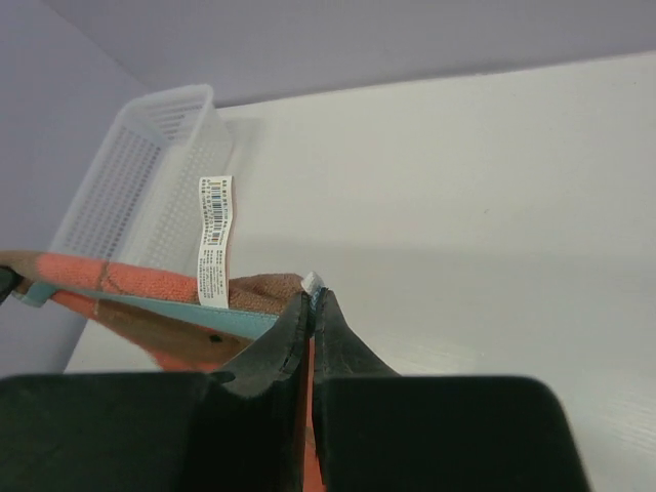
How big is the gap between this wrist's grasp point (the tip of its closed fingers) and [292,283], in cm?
1.5

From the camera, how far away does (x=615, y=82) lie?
42.6 cm

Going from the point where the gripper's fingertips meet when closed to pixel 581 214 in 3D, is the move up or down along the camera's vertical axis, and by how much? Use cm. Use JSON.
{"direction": "up", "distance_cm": 5.2}

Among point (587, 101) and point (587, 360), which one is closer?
point (587, 360)

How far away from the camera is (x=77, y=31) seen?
700 mm

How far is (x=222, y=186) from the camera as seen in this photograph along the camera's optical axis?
17.1 centimetres

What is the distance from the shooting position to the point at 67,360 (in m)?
0.74

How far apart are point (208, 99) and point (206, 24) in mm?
106

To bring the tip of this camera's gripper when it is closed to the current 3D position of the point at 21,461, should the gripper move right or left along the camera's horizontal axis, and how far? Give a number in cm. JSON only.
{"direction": "left", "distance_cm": 1.8}

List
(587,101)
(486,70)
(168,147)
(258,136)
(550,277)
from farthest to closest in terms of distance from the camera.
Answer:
(168,147) → (258,136) → (486,70) → (587,101) → (550,277)

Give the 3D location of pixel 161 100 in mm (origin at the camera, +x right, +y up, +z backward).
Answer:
(-298, 262, -712)

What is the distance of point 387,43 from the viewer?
522 millimetres

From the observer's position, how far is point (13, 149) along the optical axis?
0.64 metres

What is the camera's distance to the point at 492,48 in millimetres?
480

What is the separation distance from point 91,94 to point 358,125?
50.8cm

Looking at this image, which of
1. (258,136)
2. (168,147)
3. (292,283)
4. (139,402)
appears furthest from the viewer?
(168,147)

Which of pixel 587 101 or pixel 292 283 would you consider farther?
pixel 587 101

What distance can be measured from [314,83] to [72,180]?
466 millimetres

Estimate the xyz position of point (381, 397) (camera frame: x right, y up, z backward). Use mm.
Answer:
(4, -12, -33)

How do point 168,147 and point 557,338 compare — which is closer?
point 557,338

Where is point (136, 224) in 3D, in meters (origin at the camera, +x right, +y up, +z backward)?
(-0.365, 0.045, -0.762)

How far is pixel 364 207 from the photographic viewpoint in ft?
1.70

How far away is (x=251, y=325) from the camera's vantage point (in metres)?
0.16

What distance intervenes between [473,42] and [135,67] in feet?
2.00

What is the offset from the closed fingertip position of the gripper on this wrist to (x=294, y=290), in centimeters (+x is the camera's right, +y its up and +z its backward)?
(-0.8, 0.3, -0.8)

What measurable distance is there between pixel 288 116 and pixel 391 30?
23.1cm

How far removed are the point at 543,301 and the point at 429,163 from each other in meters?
0.21
